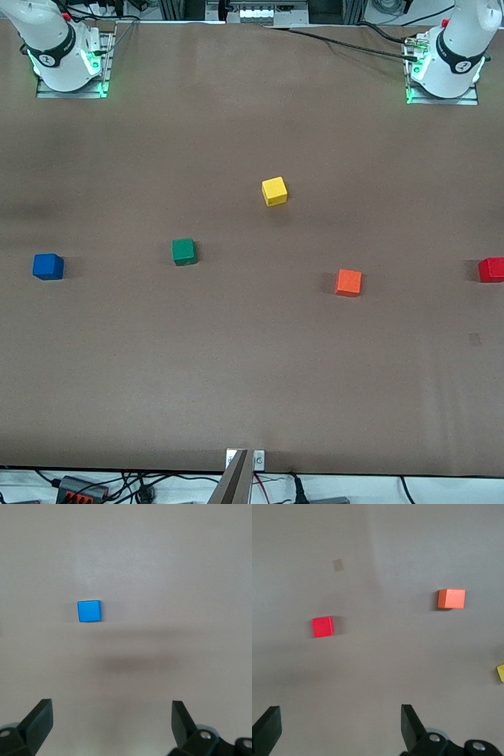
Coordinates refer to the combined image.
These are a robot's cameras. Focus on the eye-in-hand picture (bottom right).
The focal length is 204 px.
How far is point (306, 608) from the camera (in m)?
0.566
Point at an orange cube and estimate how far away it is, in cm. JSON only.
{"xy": [451, 598], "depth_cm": 51.6}
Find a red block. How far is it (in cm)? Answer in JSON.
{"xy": [323, 627], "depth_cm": 53.5}
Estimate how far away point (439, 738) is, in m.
0.102
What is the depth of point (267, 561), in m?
0.546
